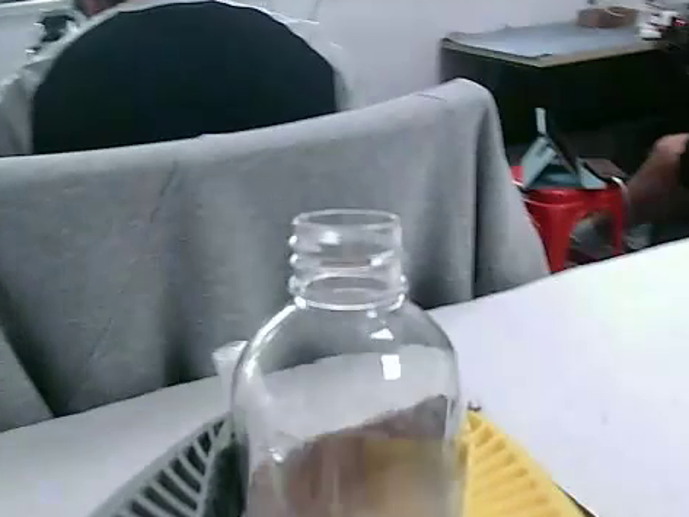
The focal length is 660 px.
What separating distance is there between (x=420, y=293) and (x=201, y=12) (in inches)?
16.54

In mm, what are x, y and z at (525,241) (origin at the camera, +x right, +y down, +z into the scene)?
(166, -16, 615)

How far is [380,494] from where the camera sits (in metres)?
0.102

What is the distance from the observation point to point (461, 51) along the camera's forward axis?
2112 millimetres

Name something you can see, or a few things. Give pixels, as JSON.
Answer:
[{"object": "clear bottle", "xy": [348, 439]}]

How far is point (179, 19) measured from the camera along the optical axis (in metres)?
0.757

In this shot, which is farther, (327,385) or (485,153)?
(485,153)

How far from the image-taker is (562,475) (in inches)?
15.49

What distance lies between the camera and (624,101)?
1.904 metres

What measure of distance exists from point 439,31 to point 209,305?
1888mm

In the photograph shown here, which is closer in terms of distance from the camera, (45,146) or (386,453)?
(386,453)

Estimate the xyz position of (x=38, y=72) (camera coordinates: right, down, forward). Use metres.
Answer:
(-0.337, -0.205, 0.729)

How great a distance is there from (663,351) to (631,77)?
5.229 ft

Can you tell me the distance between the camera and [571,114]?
190.0 cm

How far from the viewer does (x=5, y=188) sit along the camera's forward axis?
45.1 cm

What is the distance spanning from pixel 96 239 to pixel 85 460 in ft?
0.520

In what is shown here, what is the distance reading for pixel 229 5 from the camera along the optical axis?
77.2 centimetres
